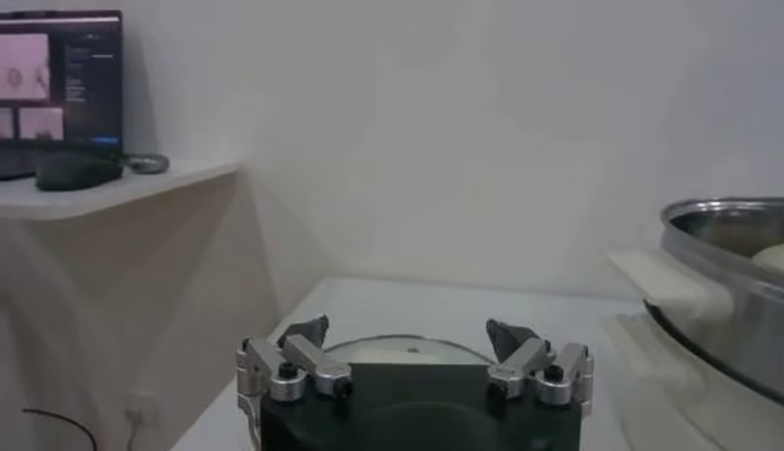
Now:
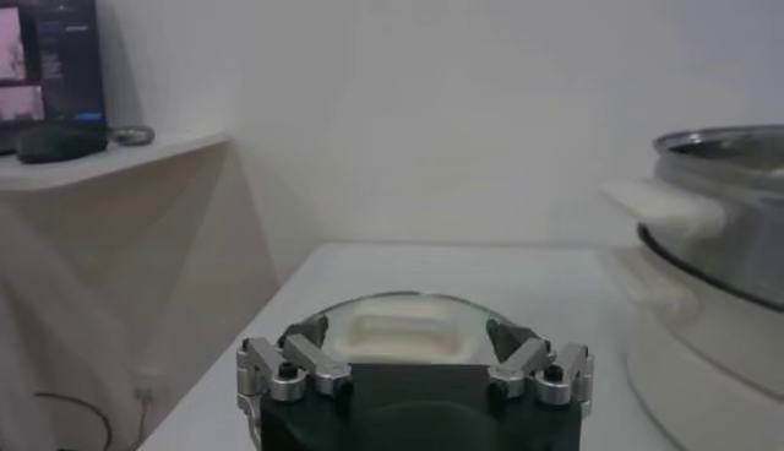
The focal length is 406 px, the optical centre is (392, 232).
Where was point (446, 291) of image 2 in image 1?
[448, 335]
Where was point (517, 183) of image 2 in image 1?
[522, 228]
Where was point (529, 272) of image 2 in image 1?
[532, 320]
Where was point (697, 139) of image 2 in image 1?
[702, 208]
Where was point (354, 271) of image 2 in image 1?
[357, 308]
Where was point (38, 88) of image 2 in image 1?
[59, 110]
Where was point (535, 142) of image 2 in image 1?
[542, 190]
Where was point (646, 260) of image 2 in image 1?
[650, 329]
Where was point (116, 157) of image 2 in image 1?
[131, 186]
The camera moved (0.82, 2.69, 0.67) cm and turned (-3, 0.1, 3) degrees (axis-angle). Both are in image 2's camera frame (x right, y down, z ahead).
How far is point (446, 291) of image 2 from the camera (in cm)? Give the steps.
Same point in image 1: (448, 335)
Lens distortion: small
With the camera's turn undone = (448, 335) rotated by (3, -0.1, -3) degrees = (451, 310)
Shift in y = 310 − 291 = 19 px
Pixels from centre = 310 − 232 = 78 px
Depth = (focal length × move down − pixels from centre × move ahead) ÷ shift = (406 × 2.69 − 78 × 0.67) ÷ 19 = (1092.14 − 52.26) ÷ 19 = 1039.88 ÷ 19 = 54.7 cm
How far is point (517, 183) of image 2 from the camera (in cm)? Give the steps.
Same point in image 1: (522, 228)
Lens distortion: small
With the camera's turn undone = (522, 228) rotated by (3, -0.1, -3) degrees = (521, 200)
Shift in y = 200 − 183 = 17 px
Pixels from centre = 200 − 232 = -32 px
Depth = (focal length × move down − pixels from centre × move ahead) ÷ shift = (406 × 2.69 − (-32) × 0.67) ÷ 17 = (1092.14 − (-21.44)) ÷ 17 = 1113.58 ÷ 17 = 65.5 cm
